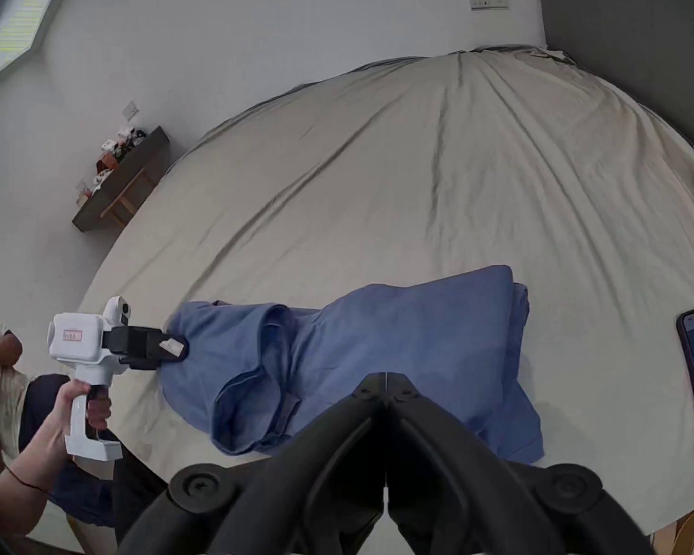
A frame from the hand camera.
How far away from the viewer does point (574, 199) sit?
~24.6 cm
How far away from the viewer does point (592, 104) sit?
~33.9 cm
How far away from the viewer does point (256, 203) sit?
~50.5 cm
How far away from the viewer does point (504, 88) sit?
~47.9 cm
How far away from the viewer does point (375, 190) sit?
~38.8 cm
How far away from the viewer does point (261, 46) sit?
~95.5 cm
